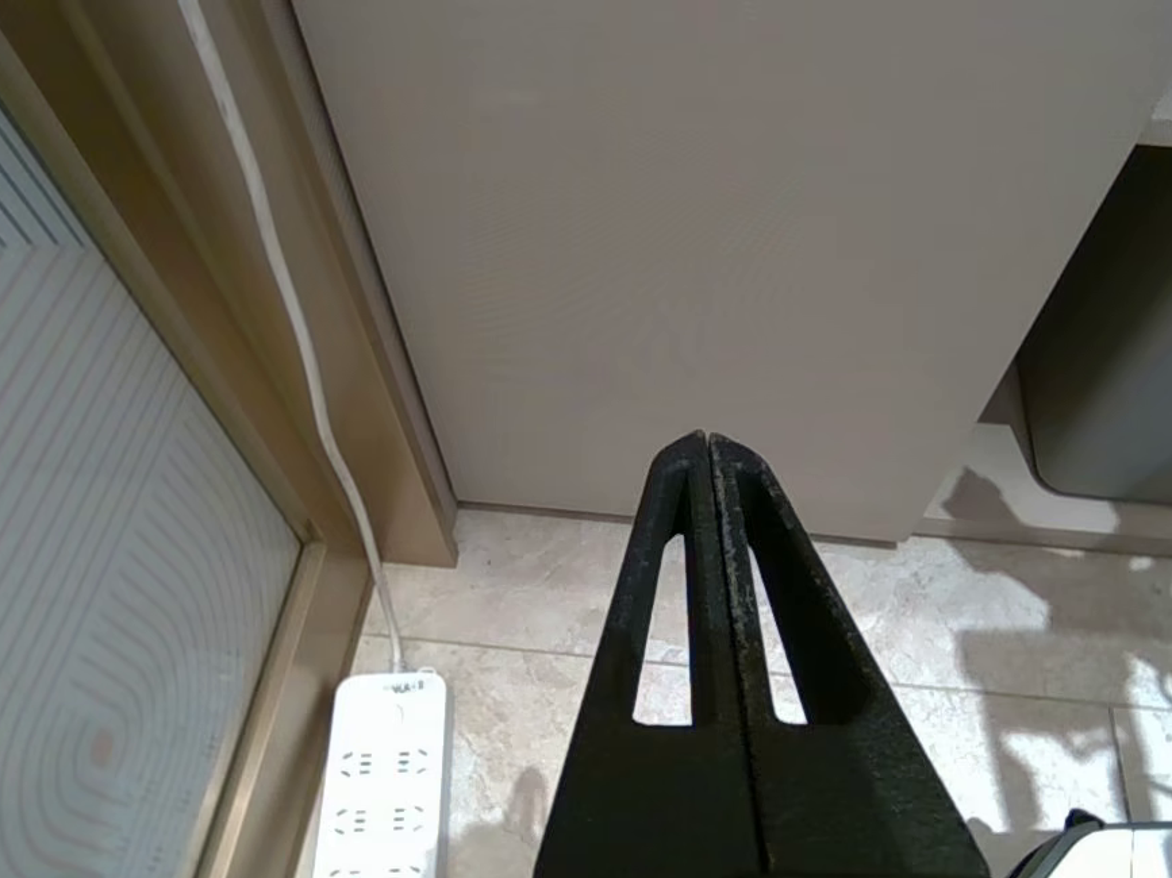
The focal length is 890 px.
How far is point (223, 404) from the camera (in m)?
0.529
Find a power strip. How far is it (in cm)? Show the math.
Pixel: (388, 758)
Edges: (321, 802), (445, 811)
Size in pixels = sqrt((445 - 321)^2 + (811 - 802)^2) = 124 px
Actual size ≈ 9.5 cm
Depth = focal length * actual size / size in pixels = 890 * 9.5 / 124 = 68.2 cm
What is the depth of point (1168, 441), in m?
0.696
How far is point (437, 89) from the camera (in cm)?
43.8
